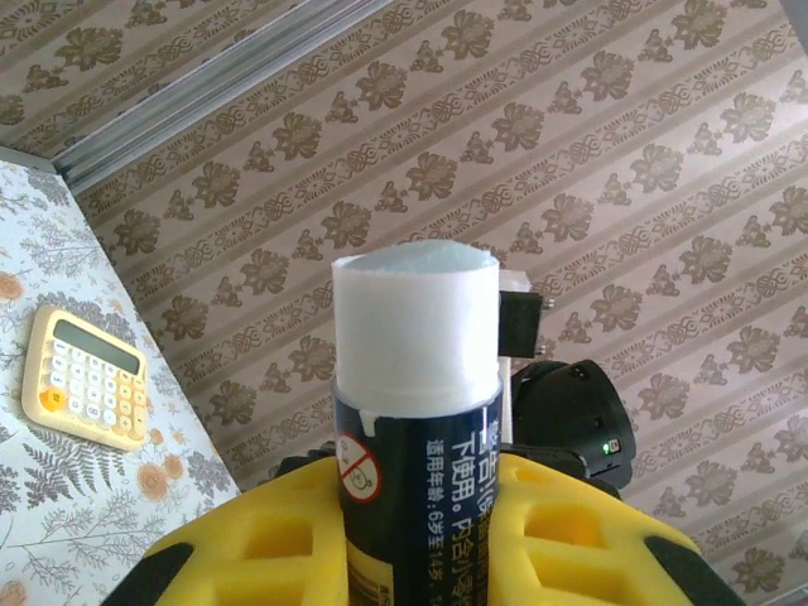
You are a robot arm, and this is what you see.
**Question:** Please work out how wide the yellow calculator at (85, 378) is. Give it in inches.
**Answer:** around 4.7 in

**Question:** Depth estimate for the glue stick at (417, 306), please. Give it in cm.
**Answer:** around 6.1 cm

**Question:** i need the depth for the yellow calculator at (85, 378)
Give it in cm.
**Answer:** around 46.9 cm

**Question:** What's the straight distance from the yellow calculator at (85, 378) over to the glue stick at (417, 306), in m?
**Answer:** around 0.519 m

